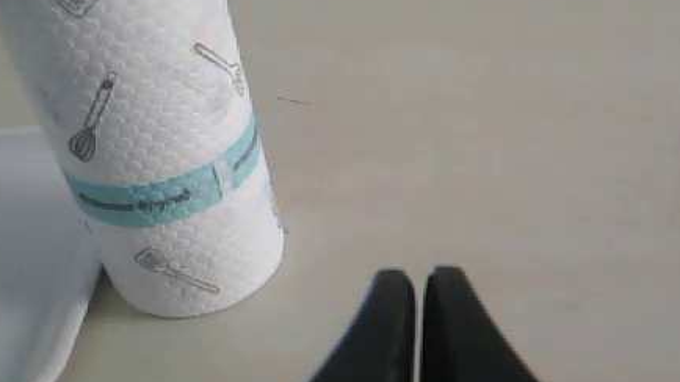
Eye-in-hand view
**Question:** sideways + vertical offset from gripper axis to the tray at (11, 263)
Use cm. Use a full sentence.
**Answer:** The gripper should go 19.6 centimeters to the left and 12.5 centimeters down.

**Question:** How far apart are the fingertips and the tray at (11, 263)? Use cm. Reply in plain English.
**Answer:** Straight-line range from the fingertips to the tray at (11, 263): 32.5 centimeters.

